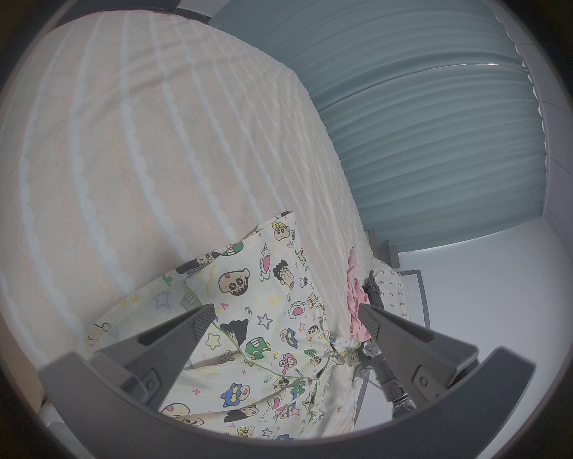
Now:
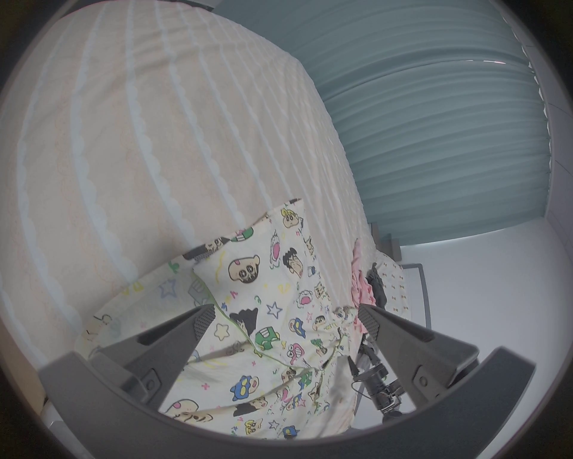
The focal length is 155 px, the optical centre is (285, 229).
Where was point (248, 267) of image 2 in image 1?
[238, 280]
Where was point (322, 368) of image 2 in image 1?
[317, 378]
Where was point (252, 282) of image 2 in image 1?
[242, 294]
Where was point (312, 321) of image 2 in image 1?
[306, 331]
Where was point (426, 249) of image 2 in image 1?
[423, 255]
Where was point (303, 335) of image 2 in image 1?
[295, 346]
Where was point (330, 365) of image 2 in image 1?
[325, 375]
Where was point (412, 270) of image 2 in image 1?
[410, 276]
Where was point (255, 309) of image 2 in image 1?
[245, 320]
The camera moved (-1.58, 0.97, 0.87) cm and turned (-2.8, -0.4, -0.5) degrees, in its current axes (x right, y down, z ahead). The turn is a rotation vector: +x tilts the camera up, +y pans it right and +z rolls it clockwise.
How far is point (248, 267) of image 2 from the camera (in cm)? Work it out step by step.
Same point in image 1: (238, 280)
Lens distortion: small
With the camera's turn undone = (238, 280) rotated by (2.8, 0.4, 0.5) degrees = (239, 271)
Shift in x = 239 - 248 = -9 px, too small to triangulate
Depth by eye ~ 20.7 cm
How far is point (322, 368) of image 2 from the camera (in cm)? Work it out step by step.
Same point in image 1: (317, 378)
Lens distortion: too large to triangulate
Depth by eye ~ 31.8 cm
